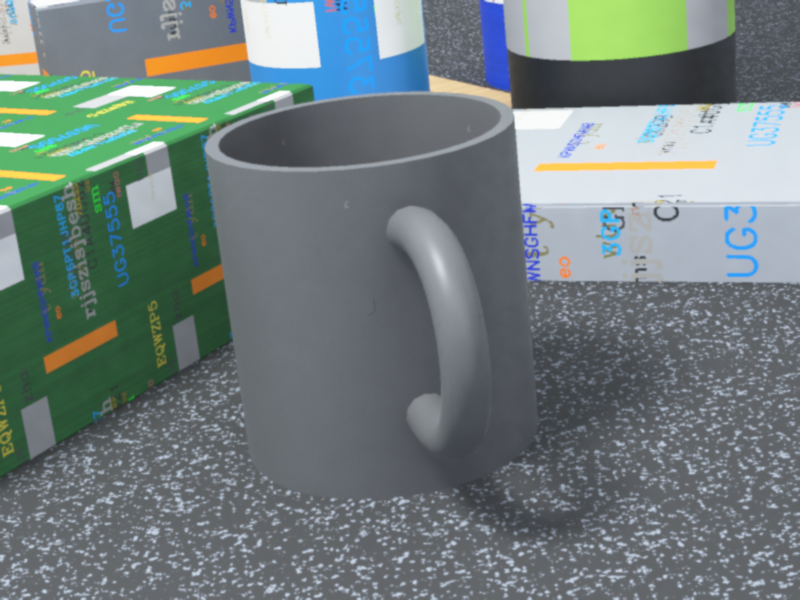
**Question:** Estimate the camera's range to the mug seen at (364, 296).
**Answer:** ~33.2 centimeters

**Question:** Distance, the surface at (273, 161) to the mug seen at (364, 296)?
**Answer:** ~6.4 centimeters

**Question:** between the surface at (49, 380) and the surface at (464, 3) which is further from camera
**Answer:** the surface at (464, 3)

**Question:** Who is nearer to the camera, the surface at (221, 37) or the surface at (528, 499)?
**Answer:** the surface at (528, 499)

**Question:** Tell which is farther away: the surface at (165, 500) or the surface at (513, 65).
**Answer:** the surface at (513, 65)

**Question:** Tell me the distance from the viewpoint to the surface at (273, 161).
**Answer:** ~38.1 centimeters

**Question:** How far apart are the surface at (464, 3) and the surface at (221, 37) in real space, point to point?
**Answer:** ~35.7 centimeters

